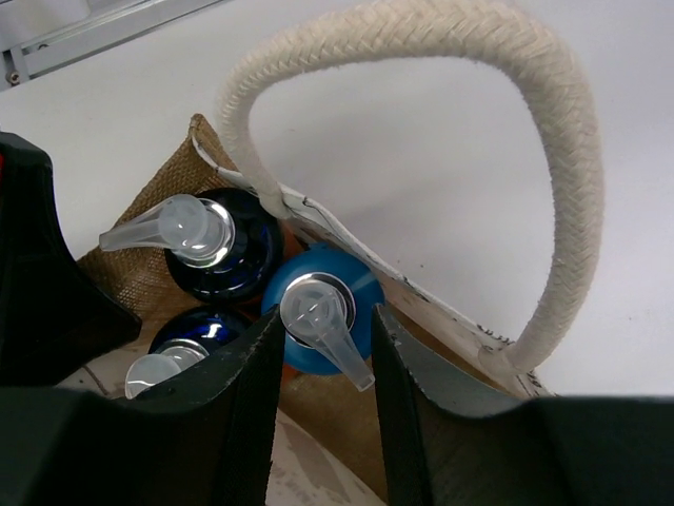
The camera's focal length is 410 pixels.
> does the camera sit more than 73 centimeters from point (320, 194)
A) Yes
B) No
B) No
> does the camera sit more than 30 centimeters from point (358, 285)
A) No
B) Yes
A) No
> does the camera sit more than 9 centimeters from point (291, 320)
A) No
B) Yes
B) Yes
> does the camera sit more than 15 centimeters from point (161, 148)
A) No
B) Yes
B) Yes
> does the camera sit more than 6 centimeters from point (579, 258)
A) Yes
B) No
A) Yes
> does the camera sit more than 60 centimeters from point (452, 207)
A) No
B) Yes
A) No
